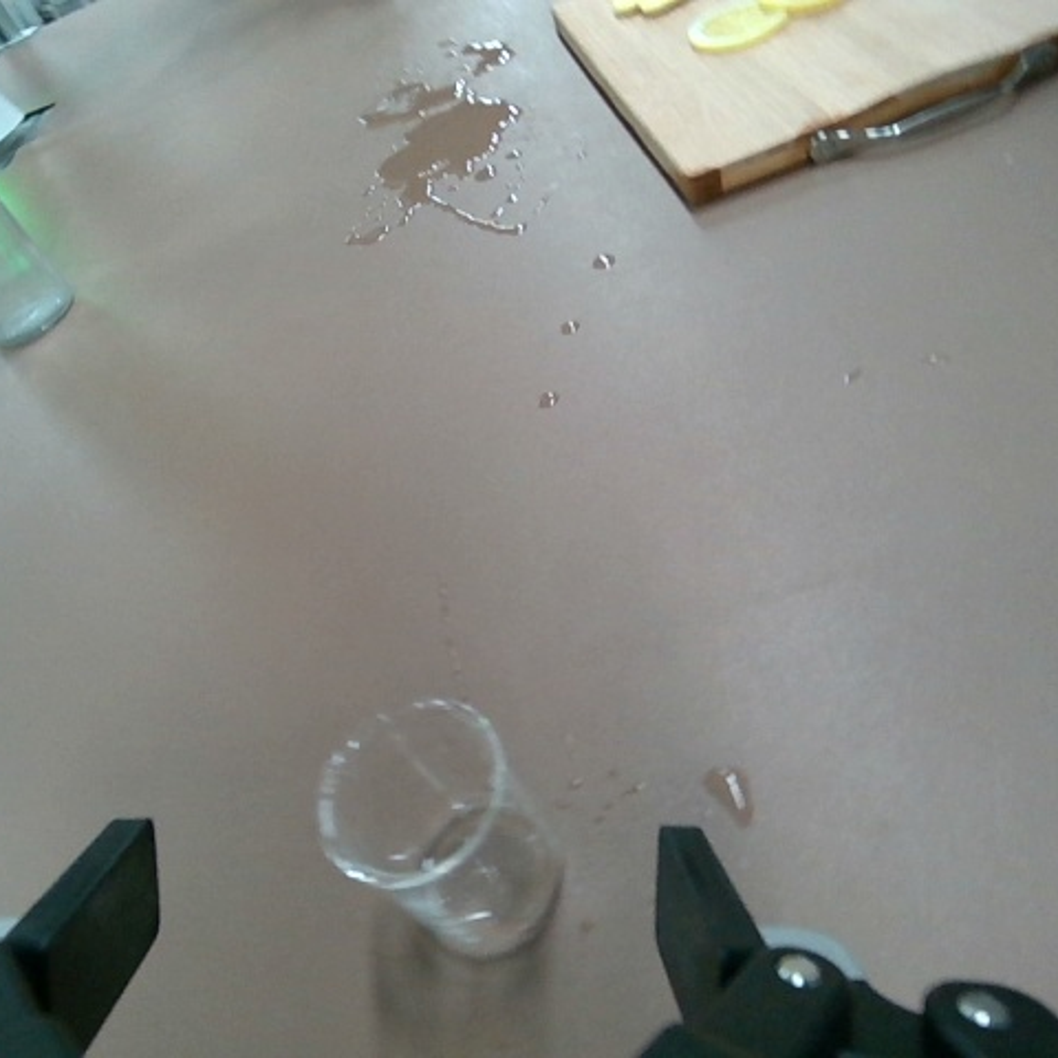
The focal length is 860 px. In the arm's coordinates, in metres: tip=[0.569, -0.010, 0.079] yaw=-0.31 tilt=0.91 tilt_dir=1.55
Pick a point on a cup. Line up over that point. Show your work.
Cup: pixel (428, 821)
Spot straight below the gripper: (541, 964)
Error right in the image ≈ -0.033 m
Error up in the image ≈ 0.044 m
Image right, in the arm's axes = (cos(yaw), sin(yaw)) = (cos(-0.31), sin(-0.31)) = (0.952, -0.305)
Image up, in the arm's axes = (-sin(yaw), cos(yaw)) = (0.305, 0.952)
Move = error right × image right + error up × image up = -0.033 × (0.952, -0.305) + 0.044 × (0.305, 0.952) = (-0.018, 0.052) m
Goal = tip + move = (0.569, -0.010) + (-0.018, 0.052) = (0.551, 0.042) m
Distance to move = √((-0.018)² + 0.052²) = 0.055 m
Lined up before moving (within 0.02 m)? 0.055 ≥ 0.02, so no
